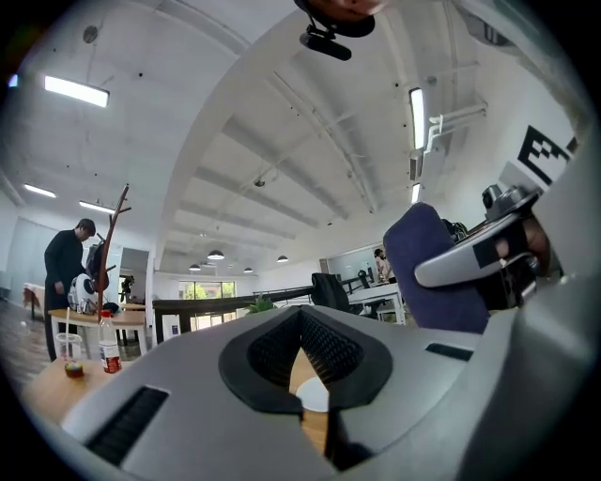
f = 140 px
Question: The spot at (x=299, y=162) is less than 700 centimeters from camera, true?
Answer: yep

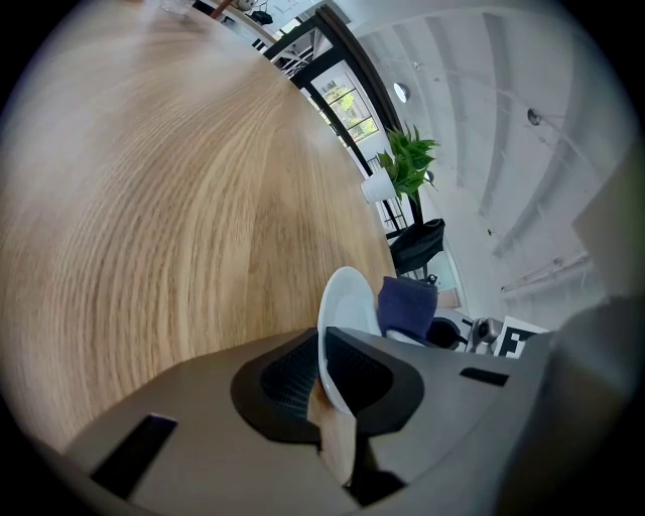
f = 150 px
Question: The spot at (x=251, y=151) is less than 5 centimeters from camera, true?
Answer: nope

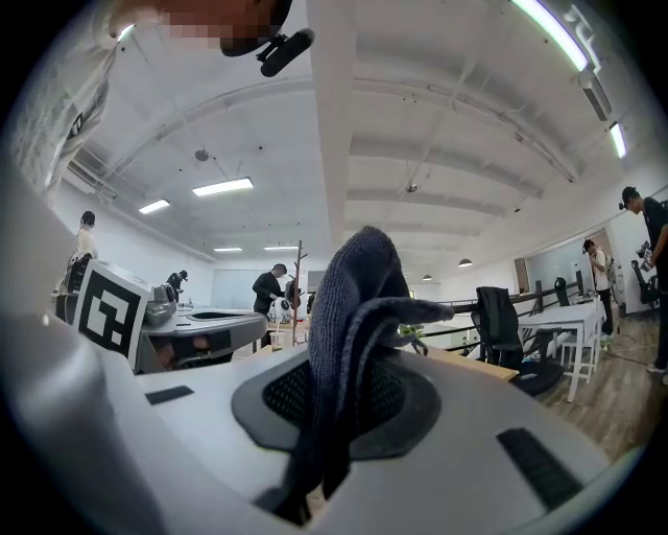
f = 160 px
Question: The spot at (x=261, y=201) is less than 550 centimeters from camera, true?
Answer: yep

